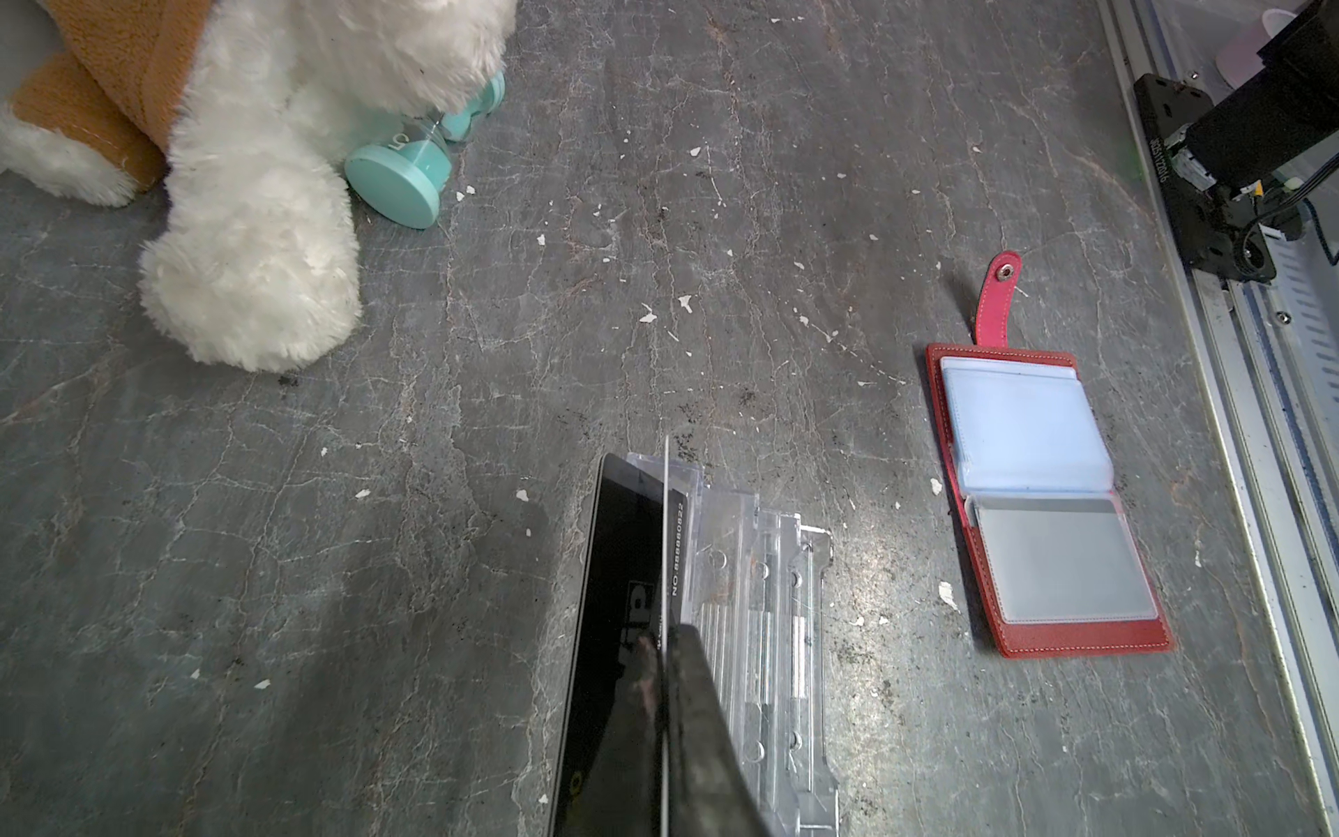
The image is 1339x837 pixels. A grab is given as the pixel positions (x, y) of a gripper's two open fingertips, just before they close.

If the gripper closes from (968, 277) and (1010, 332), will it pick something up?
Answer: No

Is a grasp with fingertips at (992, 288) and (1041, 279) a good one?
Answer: No

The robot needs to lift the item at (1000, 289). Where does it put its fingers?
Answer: [[958, 299], [1016, 303]]

